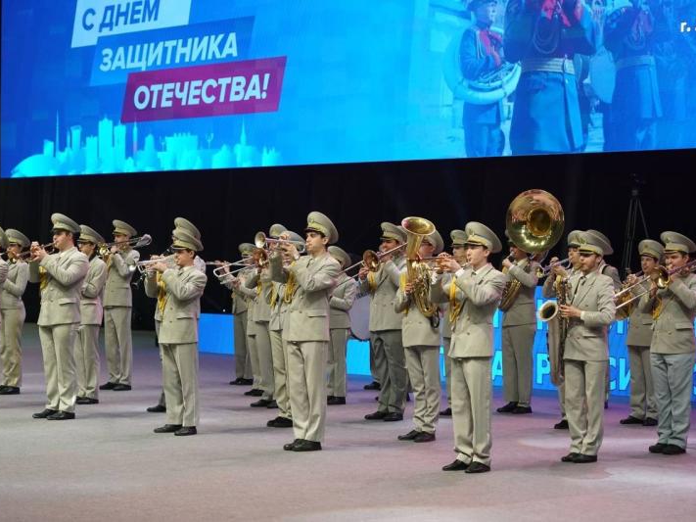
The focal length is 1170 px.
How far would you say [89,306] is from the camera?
11401mm

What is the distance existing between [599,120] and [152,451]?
5.73 metres

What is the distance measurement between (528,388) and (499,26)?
3.83 m

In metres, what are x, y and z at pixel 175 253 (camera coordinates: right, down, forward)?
(-1.33, -0.06, 9.02)

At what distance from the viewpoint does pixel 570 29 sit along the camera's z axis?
37.8 feet

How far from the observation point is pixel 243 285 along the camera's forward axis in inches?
457

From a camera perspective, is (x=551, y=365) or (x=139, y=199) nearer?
(x=551, y=365)

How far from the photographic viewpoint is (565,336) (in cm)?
788

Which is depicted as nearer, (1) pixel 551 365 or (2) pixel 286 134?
(1) pixel 551 365

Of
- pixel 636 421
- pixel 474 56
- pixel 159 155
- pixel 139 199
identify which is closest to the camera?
pixel 636 421

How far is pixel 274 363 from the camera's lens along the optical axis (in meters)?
10.1

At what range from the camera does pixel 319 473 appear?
719cm

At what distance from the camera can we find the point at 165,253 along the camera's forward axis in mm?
12074

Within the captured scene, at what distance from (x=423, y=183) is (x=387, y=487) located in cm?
844

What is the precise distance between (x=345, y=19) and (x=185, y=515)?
8572mm

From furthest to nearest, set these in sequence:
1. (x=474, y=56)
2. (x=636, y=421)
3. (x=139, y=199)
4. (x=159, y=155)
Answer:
(x=139, y=199) → (x=159, y=155) → (x=474, y=56) → (x=636, y=421)

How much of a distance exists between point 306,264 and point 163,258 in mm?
1526

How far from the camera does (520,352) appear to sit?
10761mm

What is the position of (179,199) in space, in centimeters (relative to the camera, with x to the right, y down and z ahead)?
(-264, -97, 1835)

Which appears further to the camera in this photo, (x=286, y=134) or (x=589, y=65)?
(x=286, y=134)

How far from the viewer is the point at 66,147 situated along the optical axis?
16.2 meters

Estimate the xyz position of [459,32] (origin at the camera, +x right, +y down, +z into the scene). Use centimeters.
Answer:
(118, -240, 1236)

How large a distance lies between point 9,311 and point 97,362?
1.23 metres
